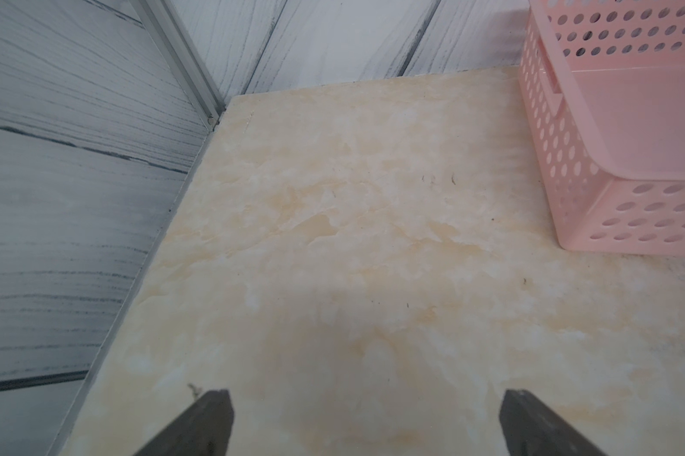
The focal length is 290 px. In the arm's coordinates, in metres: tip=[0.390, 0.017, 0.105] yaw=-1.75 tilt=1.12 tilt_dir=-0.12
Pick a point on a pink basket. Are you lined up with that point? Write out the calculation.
Pink basket: pixel (651, 139)
Where the gripper would land if lowered vertically: (372, 422)
Gap right in the image ≈ 0.257 m
Gap up in the image ≈ 0.196 m
Image right, in the arm's axes = (cos(yaw), sin(yaw)) = (cos(-1.75), sin(-1.75)) = (-0.178, -0.984)
Image up, in the arm's axes = (-sin(yaw), cos(yaw)) = (0.984, -0.178)
Move = gap right * image right + gap up * image up = 0.257 * (-0.178, -0.984) + 0.196 * (0.984, -0.178) = (0.147, -0.288) m
Goal = tip + move = (0.390, 0.017) + (0.147, -0.288) = (0.537, -0.271) m
Length of the move = sqrt(0.147^2 + (-0.288)^2) = 0.323 m
Lined up (within 0.02 m)? 0.323 >= 0.02, so no
